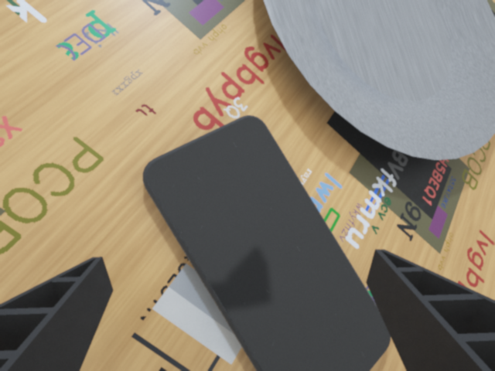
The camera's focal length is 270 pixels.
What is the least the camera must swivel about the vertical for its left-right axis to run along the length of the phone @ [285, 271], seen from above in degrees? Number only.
57
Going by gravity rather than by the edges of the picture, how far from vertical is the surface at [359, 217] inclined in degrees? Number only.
90
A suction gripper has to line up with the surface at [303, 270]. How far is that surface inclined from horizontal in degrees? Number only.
0
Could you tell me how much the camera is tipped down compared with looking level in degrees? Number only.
67
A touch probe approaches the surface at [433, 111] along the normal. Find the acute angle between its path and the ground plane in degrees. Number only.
72
